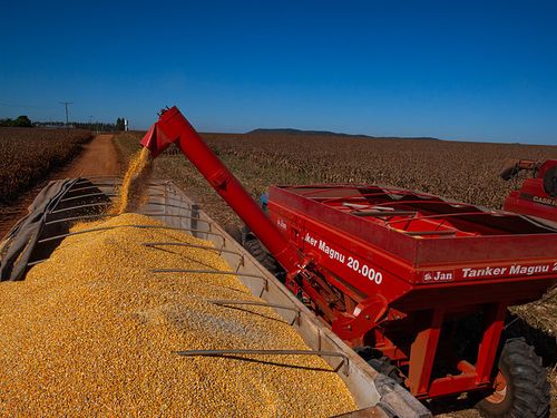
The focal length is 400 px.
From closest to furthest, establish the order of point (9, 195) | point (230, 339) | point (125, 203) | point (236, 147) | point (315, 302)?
point (230, 339) < point (315, 302) < point (125, 203) < point (9, 195) < point (236, 147)

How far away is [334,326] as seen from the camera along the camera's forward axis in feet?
10.8

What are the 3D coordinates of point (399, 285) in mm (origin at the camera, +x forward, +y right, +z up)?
(2589, 790, -502)

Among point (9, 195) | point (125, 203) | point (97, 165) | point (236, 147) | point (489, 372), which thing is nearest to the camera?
point (489, 372)

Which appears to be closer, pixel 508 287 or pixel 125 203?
pixel 508 287

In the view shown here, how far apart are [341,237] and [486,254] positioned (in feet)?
3.74

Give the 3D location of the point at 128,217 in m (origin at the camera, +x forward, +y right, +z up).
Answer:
(5.30, -1.91, -0.11)

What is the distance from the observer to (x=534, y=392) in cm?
295

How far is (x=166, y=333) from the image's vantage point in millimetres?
2420

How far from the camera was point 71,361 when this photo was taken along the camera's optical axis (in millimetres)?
2140

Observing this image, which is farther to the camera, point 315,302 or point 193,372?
point 315,302

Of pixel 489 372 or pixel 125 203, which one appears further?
pixel 125 203

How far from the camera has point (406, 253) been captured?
2523 mm

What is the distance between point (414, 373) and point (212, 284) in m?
1.85

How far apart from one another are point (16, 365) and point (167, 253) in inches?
80.9

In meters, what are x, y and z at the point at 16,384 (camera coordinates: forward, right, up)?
(2.03, -1.26, -0.84)

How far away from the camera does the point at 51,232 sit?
4.81m

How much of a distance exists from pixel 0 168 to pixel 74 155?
15.7 m

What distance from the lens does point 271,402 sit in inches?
85.5

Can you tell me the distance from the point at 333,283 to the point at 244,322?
3.37 feet

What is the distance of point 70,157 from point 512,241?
28.9 metres

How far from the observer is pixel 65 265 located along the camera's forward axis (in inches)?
138

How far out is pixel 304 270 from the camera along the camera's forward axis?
3.90 meters
